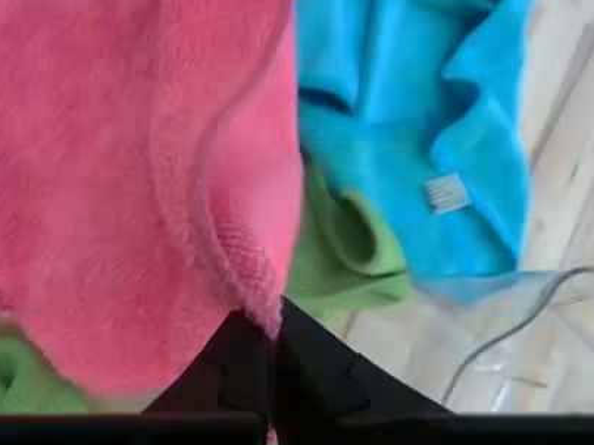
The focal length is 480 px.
### Let me know the depth of the spot at (x=535, y=247).
About 36.3 centimetres from the camera.

### Is the separation between the spot at (x=335, y=31) and the camera under 40 centimetres? Yes or no?
Yes

### Distance between the spot at (x=300, y=245) and the spot at (x=496, y=216) please
16.8 centimetres or so.

### Length of the straight line joining the spot at (x=13, y=342) and the spot at (x=303, y=96)?
I'd say 16.8 centimetres.

### Tell me the distance between the camera and the spot at (x=496, y=216).
Around 31.7 centimetres.

